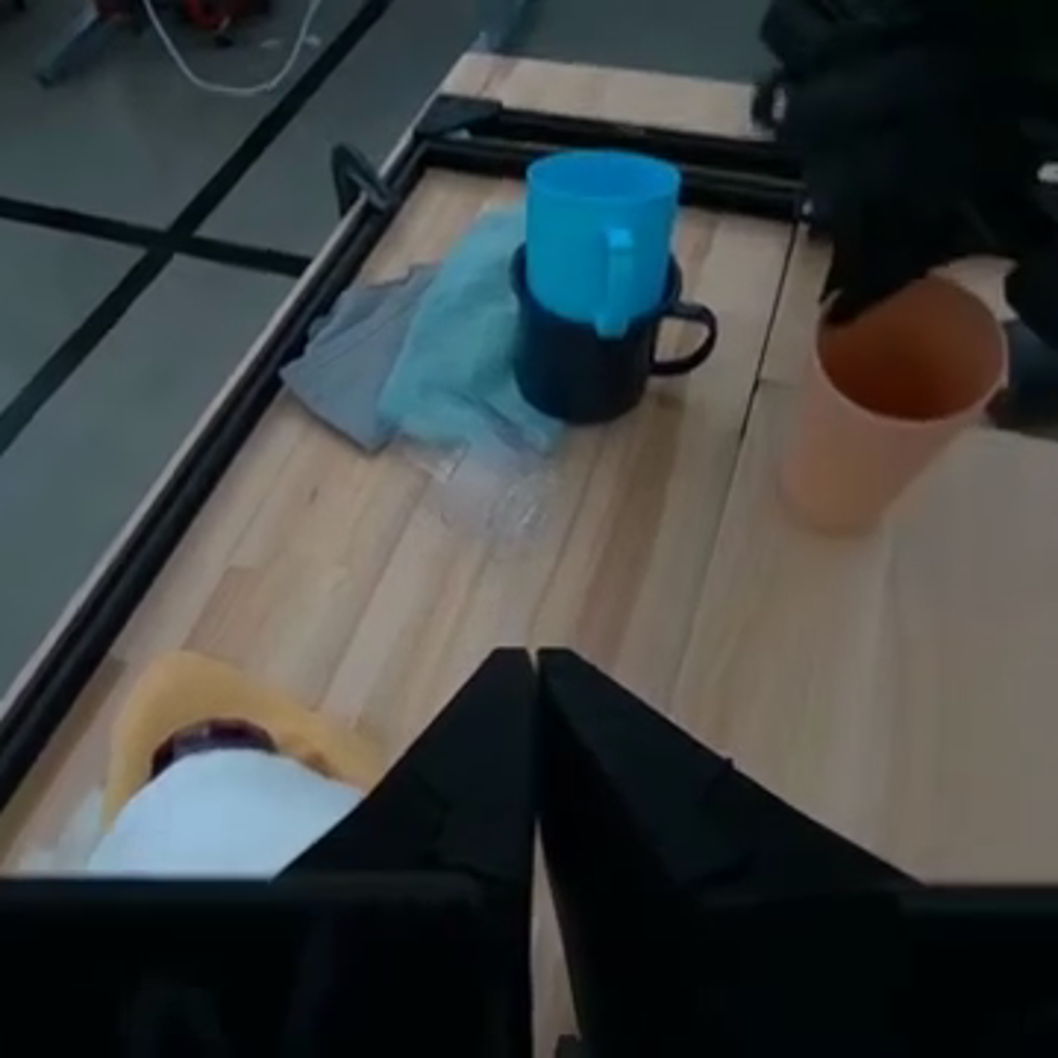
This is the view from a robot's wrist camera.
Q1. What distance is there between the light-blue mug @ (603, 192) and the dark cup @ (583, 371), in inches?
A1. 4.0 in.

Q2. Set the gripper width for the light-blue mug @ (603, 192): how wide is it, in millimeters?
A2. 79 mm.

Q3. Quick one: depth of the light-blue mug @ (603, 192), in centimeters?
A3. 54.4 cm.

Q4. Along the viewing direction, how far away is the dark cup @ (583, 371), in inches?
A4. 22.7 in.

